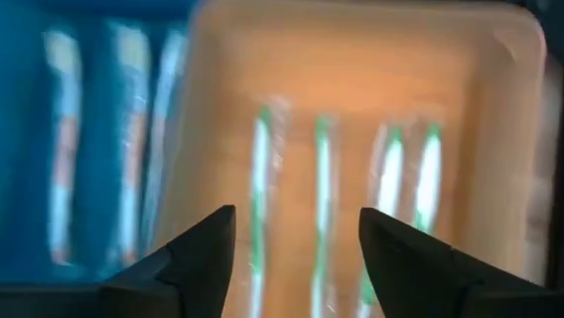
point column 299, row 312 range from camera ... 21.7 cm.
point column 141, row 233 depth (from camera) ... 23.5 cm.
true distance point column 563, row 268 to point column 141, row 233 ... 27.1 cm.
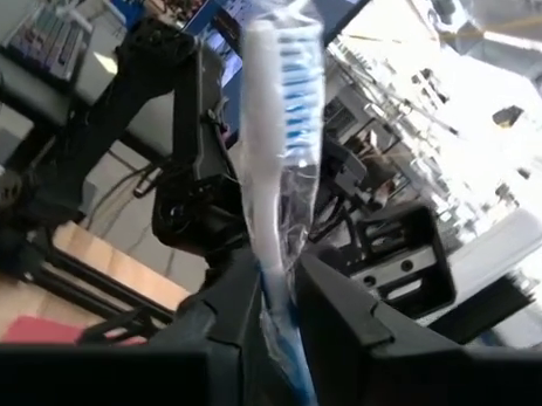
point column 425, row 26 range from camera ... 461.8 cm.
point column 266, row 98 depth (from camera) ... 10.3 cm.
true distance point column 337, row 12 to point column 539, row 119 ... 470.2 cm.
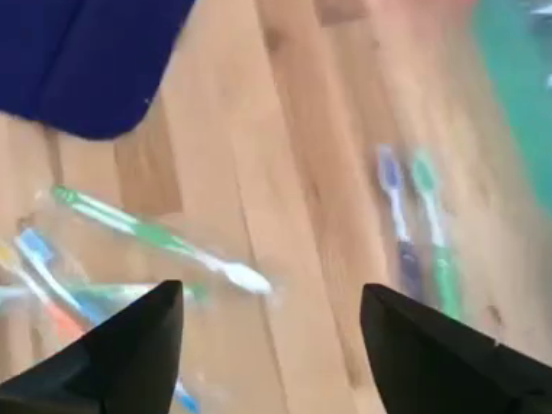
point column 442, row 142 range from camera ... 34.3 cm.
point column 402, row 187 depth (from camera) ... 33.8 cm.
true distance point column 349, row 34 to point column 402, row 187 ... 12.5 cm.
